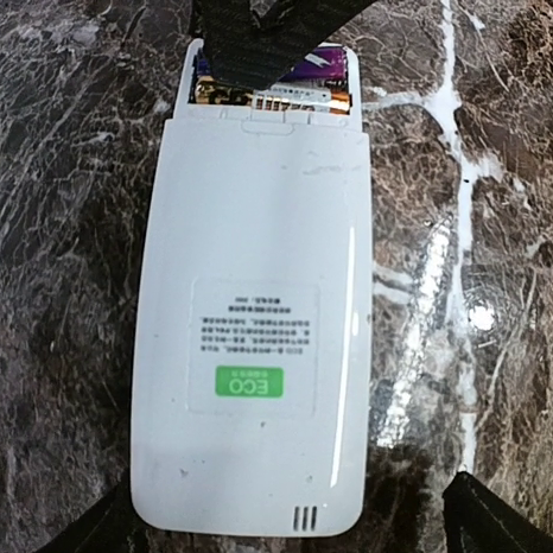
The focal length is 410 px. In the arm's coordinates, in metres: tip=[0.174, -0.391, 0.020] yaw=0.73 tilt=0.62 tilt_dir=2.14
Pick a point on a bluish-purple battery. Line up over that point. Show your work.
Bluish-purple battery: at (325, 62)
Where the gripper would land: (297, 502)
Gap right in the picture ≈ 0.008 m
Gap up in the picture ≈ 0.117 m
Picture right, in the arm's axes = (cos(yaw), sin(yaw)) = (cos(0.73), sin(0.73)) = (0.745, 0.667)
Picture up, in the arm's axes = (-sin(yaw), cos(yaw)) = (-0.667, 0.745)
Move = gap right · picture right + gap up · picture up = 0.008 · (0.745, 0.667) + 0.117 · (-0.667, 0.745) = (-0.072, 0.093) m
Goal = tip + move = (0.174, -0.391) + (-0.072, 0.093) = (0.102, -0.298) m
Distance to move = √((-0.072)² + 0.093²) = 0.118 m
Lined up to begin with (within 0.02 m)? 0.118 ≥ 0.02, so no
